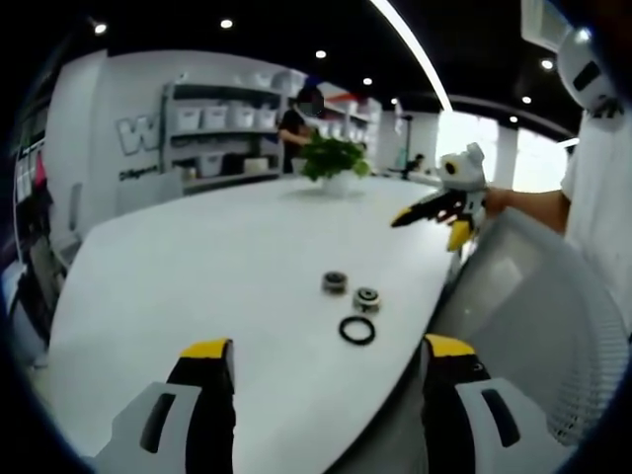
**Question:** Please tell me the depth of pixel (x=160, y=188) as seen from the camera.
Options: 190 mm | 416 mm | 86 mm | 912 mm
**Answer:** 912 mm

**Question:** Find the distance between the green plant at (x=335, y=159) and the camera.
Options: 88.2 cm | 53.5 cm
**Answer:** 88.2 cm

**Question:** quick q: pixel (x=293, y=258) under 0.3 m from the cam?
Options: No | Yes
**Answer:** No

